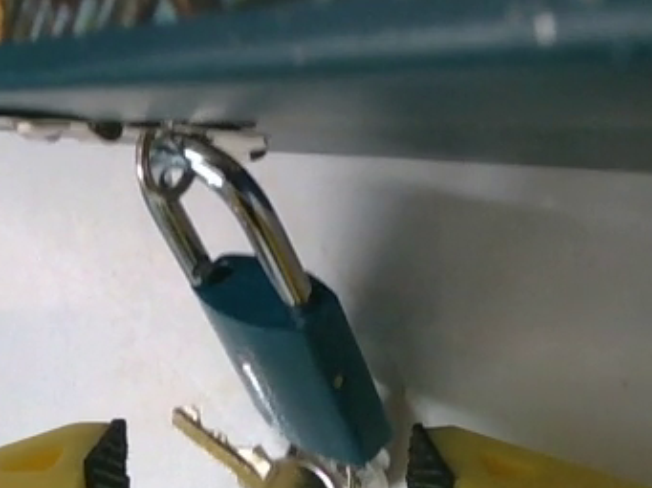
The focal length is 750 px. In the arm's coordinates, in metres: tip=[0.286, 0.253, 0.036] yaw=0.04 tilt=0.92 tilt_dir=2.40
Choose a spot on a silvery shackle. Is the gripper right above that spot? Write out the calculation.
Silvery shackle: pixel (272, 245)
Where the gripper would land: (319, 448)
Gap right in the picture ≈ 0.004 m
Gap up in the picture ≈ 0.027 m
Picture right, in the arm's axes = (cos(yaw), sin(yaw)) = (cos(0.04), sin(0.04)) = (0.999, 0.040)
Picture up, in the arm's axes = (-sin(yaw), cos(yaw)) = (-0.040, 0.999)
Move = gap right × picture right + gap up × picture up = 0.004 × (0.999, 0.040) + 0.027 × (-0.040, 0.999) = (0.003, 0.027) m
New position = tip + move = (0.286, 0.253) + (0.003, 0.027) = (0.289, 0.280) m
Distance to move = √(0.003² + 0.027²) = 0.027 m
Lined up (within 0.02 m)? 0.027 ≥ 0.02, so no
